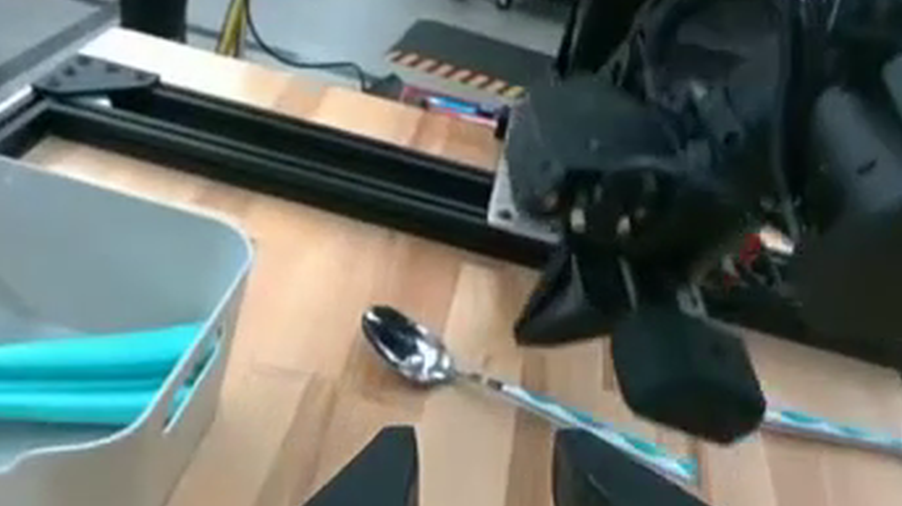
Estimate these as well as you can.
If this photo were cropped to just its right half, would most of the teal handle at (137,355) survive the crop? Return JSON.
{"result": "no"}
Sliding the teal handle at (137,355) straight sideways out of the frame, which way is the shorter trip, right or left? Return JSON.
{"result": "left"}
